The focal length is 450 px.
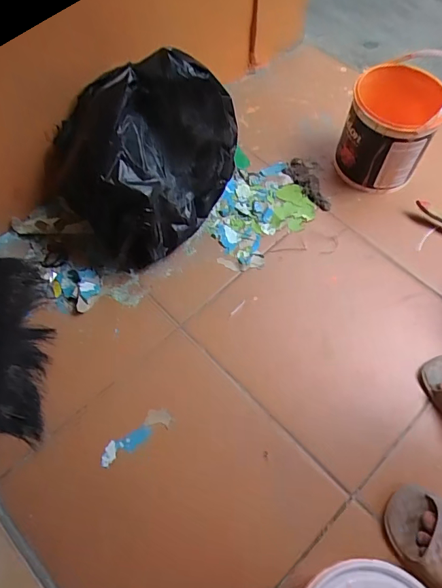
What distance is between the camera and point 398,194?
104.7 centimetres

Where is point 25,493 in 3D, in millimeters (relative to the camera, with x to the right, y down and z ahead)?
(-306, 312, 708)

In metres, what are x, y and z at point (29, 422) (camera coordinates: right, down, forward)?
(-0.319, 0.215, 0.755)

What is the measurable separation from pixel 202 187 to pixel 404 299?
1.445ft

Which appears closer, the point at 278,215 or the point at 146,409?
the point at 146,409

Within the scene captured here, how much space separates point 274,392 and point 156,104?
52.5 cm

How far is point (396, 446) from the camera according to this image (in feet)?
2.459

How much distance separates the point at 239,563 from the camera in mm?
732

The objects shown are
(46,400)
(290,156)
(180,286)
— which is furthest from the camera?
(290,156)

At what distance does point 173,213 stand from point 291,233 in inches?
9.88

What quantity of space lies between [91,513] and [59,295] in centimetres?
39.5

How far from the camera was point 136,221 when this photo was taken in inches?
30.55

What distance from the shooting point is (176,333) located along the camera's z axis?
839 mm

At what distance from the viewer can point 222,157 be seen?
2.746ft

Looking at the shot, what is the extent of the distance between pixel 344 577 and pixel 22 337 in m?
0.640

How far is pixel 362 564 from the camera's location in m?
0.491

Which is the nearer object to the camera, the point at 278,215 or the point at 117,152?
the point at 117,152

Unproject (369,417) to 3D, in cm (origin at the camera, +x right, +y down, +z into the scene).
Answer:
(25.2, 20.9, 76.8)

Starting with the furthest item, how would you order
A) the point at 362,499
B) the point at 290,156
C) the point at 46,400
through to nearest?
the point at 290,156
the point at 46,400
the point at 362,499

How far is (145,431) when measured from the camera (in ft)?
2.447

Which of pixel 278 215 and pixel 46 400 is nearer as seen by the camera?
pixel 46 400

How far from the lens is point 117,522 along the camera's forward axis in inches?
28.19

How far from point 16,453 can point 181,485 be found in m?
0.272
